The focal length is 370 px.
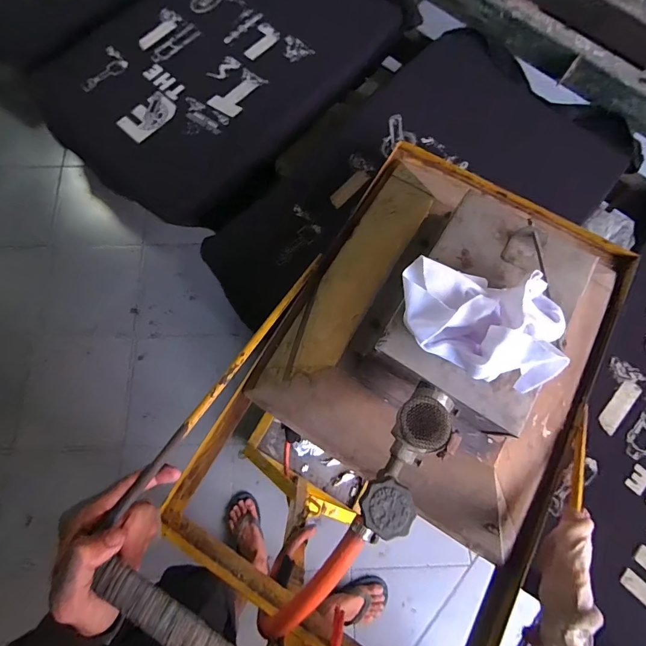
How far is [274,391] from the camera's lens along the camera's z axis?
457 millimetres

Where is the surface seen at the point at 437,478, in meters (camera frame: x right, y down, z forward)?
(0.122, 0.164, 0.423)

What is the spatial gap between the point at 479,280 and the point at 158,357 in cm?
139.2

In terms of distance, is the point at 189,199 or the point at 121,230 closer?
the point at 189,199

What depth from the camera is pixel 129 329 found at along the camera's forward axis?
145.3 centimetres

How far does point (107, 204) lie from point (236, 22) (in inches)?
44.88

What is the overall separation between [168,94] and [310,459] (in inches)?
42.40

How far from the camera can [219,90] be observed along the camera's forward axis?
612 mm

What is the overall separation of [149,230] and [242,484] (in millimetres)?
1002

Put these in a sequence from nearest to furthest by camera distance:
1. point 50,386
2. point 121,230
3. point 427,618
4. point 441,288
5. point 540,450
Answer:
point 441,288 → point 540,450 → point 427,618 → point 50,386 → point 121,230

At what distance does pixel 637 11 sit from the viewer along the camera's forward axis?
2.052 ft

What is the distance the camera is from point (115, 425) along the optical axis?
142.8 centimetres

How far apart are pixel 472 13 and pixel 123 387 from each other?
1.542m

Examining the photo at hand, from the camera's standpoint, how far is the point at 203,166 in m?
0.607

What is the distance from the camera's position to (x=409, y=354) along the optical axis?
14.25 inches

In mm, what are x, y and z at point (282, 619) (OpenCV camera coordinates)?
(-37, 263, 359)

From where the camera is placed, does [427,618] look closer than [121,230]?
Yes

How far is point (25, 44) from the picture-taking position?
675 mm

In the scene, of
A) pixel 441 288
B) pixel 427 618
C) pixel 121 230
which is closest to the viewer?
pixel 441 288

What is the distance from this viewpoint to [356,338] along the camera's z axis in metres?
0.434

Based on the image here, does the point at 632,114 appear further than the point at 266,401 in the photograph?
Yes

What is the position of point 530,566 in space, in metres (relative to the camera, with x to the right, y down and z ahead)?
(0.220, 0.257, 0.433)

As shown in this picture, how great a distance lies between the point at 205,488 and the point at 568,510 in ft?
3.736
